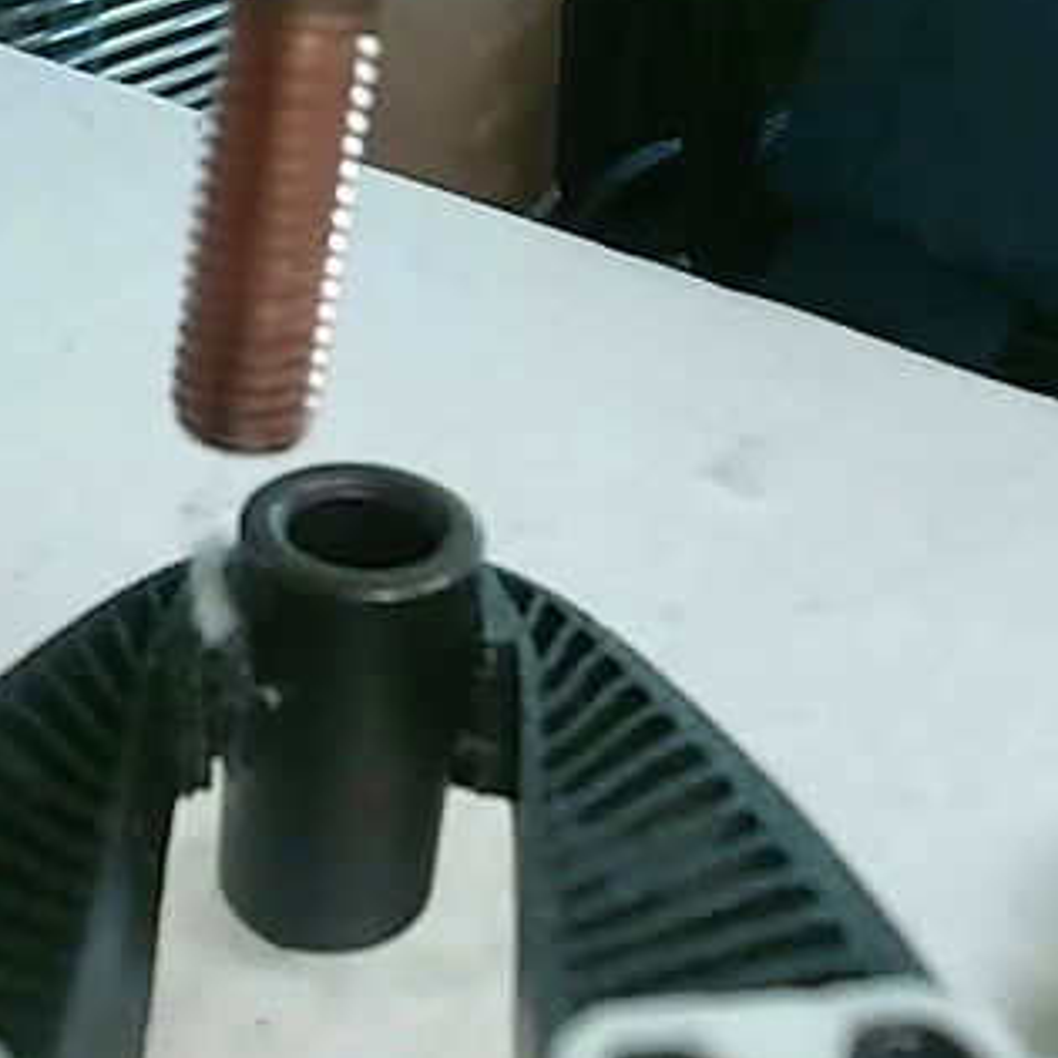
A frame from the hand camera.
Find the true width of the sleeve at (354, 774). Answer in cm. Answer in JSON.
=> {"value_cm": 2.1}
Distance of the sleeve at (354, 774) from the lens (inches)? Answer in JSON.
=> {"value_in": 4.9}
